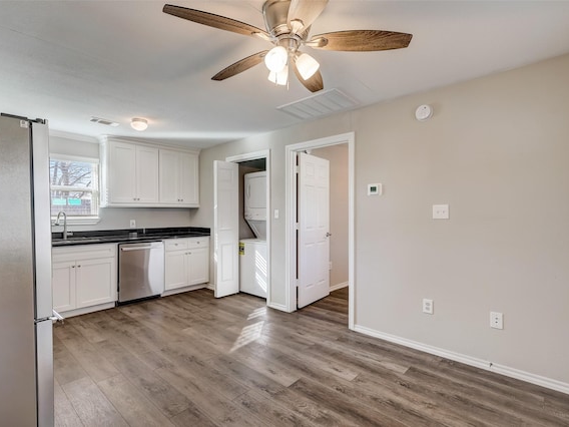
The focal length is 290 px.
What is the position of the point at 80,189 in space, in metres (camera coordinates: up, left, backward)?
(0.33, 2.90, -4.07)

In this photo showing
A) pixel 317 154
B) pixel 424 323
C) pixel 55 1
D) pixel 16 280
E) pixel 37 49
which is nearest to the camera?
pixel 16 280

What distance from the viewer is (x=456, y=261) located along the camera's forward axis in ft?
8.33

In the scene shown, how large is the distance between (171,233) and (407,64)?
14.1 feet

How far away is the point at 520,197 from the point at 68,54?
3381mm

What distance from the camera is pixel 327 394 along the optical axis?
2051 millimetres

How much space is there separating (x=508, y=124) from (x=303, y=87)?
1624 mm

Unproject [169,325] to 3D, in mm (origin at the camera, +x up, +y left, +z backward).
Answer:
(-1250, 1288, -3243)

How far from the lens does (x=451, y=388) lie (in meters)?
2.13

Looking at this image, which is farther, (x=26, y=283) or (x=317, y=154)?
(x=317, y=154)

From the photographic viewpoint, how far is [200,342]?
283 cm

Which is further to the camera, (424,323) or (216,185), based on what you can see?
(216,185)

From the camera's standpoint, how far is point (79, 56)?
1.96 meters

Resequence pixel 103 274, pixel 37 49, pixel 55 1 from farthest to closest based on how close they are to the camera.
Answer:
pixel 103 274 → pixel 37 49 → pixel 55 1

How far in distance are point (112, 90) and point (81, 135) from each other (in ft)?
6.64

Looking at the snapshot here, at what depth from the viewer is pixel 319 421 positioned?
1786 mm

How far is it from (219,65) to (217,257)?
2.74 metres

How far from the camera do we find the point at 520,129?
7.46ft

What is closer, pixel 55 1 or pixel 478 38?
pixel 55 1

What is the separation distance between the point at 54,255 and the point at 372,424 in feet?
11.8

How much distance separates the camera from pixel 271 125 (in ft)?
11.9

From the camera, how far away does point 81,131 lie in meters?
3.85

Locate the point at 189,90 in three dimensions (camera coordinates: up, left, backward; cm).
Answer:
(108, 84, -257)
